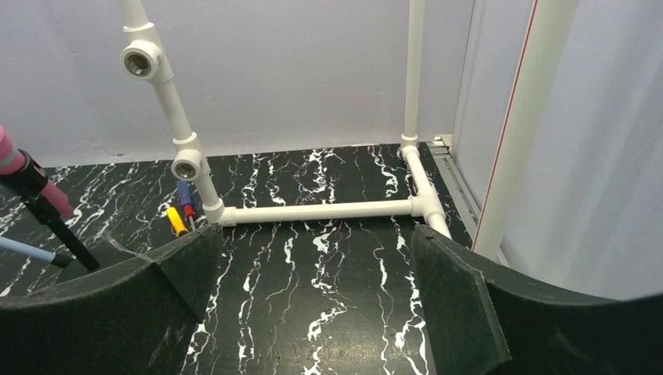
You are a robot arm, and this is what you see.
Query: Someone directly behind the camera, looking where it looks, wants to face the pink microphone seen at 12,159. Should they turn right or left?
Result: left
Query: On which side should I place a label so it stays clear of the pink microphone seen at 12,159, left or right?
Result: right
